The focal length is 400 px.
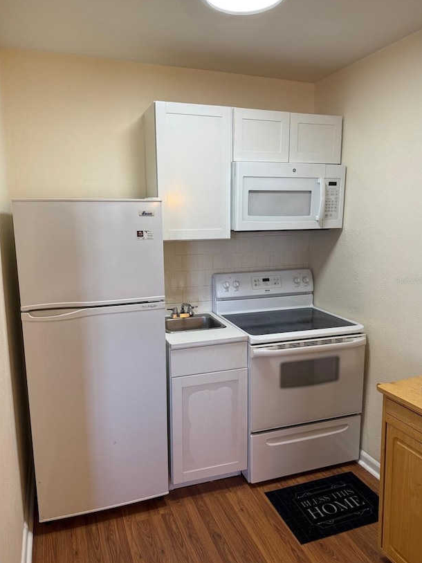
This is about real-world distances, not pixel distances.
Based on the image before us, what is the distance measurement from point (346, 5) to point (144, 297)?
1596 mm

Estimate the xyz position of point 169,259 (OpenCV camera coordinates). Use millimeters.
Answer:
(-278, -149, 2641)

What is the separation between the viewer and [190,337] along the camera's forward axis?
2.22 meters

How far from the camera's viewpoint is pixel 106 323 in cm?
196

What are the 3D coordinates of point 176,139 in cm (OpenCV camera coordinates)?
(-19, -79, 222)

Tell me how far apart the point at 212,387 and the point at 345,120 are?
6.07 feet

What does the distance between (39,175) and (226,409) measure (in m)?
1.73

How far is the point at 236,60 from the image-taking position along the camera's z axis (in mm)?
2353

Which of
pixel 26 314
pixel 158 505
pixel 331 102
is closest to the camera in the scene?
pixel 26 314

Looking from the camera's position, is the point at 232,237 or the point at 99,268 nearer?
the point at 99,268

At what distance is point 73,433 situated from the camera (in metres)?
1.98

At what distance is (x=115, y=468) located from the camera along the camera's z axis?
207cm

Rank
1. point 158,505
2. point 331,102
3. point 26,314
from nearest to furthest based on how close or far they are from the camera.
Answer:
point 26,314 < point 158,505 < point 331,102

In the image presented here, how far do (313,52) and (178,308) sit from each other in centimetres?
173

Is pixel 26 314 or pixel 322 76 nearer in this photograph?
pixel 26 314

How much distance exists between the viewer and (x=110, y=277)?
1952mm

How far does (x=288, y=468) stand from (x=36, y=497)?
145 centimetres

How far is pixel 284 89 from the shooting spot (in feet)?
8.99

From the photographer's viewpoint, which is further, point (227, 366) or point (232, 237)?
point (232, 237)

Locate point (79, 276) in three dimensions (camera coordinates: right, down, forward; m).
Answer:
(-0.63, -0.02, 1.90)

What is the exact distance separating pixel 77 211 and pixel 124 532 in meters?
1.61

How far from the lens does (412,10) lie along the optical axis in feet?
5.80

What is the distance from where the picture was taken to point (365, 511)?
2121 millimetres
